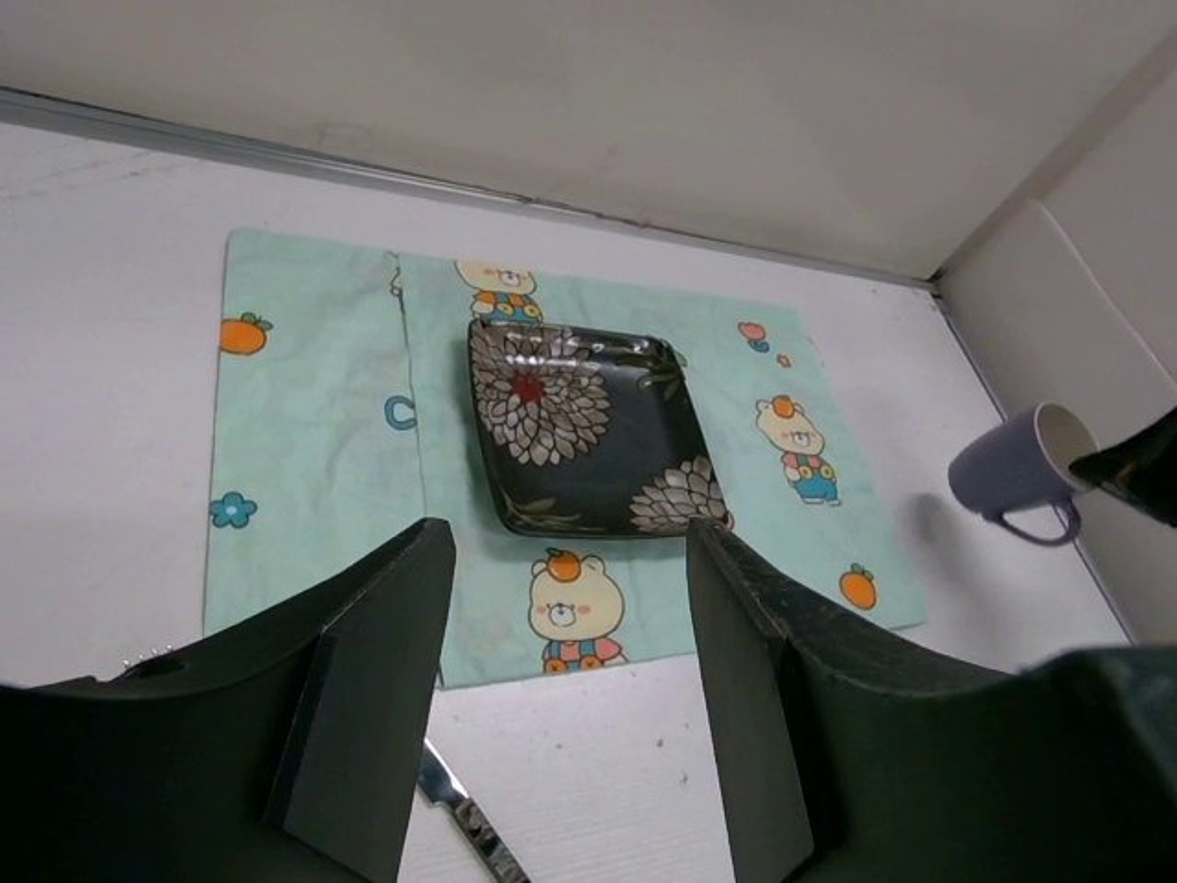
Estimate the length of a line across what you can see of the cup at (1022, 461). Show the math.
True size ≈ 9.3 cm
Endpoints: (977, 438), (1079, 492)
Apparent size = √((1079 − 977)² + (492 − 438)²) = 115 px
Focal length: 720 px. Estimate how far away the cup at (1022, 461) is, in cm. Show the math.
Depth = focal length × true size / apparent size = 720 × 9.3 / 115 = 58.2 cm
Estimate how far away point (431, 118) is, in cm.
63.5
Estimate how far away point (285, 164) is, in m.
0.61
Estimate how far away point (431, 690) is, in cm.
12.7
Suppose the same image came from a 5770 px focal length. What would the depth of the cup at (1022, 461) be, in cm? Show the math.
Depth = focal length × true size / apparent size = 5770 × 9.3 / 115 = 466.6 cm
